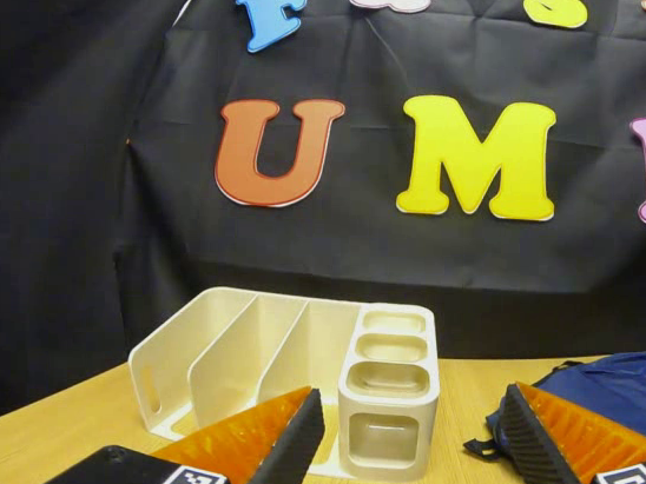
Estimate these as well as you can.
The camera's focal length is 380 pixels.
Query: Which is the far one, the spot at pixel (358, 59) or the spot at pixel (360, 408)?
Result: It would be the spot at pixel (358, 59).
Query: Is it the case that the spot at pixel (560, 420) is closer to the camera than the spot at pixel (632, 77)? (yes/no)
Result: yes
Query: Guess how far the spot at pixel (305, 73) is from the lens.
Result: Around 827 mm.
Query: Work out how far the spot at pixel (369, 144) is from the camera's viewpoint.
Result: 784 mm from the camera.
